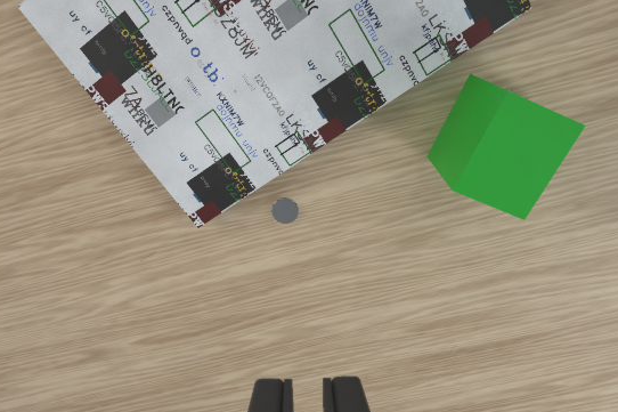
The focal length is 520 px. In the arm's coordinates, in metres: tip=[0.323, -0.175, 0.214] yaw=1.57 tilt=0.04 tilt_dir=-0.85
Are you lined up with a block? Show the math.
Block: pixel (501, 146)
Going straight down, the gripper lands at: (310, 170)
Error right in the image: about 0.104 m
Error up in the image: about 0.031 m
Image right, in the arm's axes = (cos(yaw), sin(yaw)) = (cos(1.57), sin(1.57)) = (0.001, 1.000)
Image up, in the arm's axes = (-sin(yaw), cos(yaw)) = (-1.000, 0.001)
Move = error right * image right + error up * image up = 0.104 * (0.001, 1.000) + 0.031 * (-1.000, 0.001) = (-0.031, 0.104) m
New position = tip + move = (0.323, -0.175) + (-0.031, 0.104) = (0.292, -0.071) m
Length of the move = sqrt((-0.031)^2 + 0.104^2) = 0.109 m
Lined up (within 0.02 m)? 0.109 >= 0.02, so no
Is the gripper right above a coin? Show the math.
Coin: pixel (285, 210)
Going straight down, the gripper lands at: (310, 170)
Error right in the image: about -0.018 m
Error up in the image: about -0.029 m
Image right, in the arm's axes = (cos(yaw), sin(yaw)) = (cos(1.57), sin(1.57)) = (0.001, 1.000)
Image up, in the arm's axes = (-sin(yaw), cos(yaw)) = (-1.000, 0.001)
Move = error right * image right + error up * image up = -0.018 * (0.001, 1.000) + (-0.029) * (-1.000, 0.001) = (0.029, -0.018) m
New position = tip + move = (0.323, -0.175) + (0.029, -0.018) = (0.352, -0.193) m
Length of the move = sqrt(0.029^2 + (-0.018)^2) = 0.034 m
Lined up (within 0.02 m)? 0.034 >= 0.02, so no
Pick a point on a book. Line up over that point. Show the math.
Book: pixel (253, 70)
Going straight down, the gripper lands at: (310, 170)
Error right in the image: about -0.032 m
Error up in the image: about 0.068 m
Image right, in the arm's axes = (cos(yaw), sin(yaw)) = (cos(1.57), sin(1.57)) = (0.001, 1.000)
Image up, in the arm's axes = (-sin(yaw), cos(yaw)) = (-1.000, 0.001)
Move = error right * image right + error up * image up = -0.032 * (0.001, 1.000) + 0.068 * (-1.000, 0.001) = (-0.068, -0.032) m
New position = tip + move = (0.323, -0.175) + (-0.068, -0.032) = (0.255, -0.207) m
Length of the move = sqrt((-0.068)^2 + (-0.032)^2) = 0.075 m
Lined up before the move (within 0.02 m)? 0.075 >= 0.02, so no
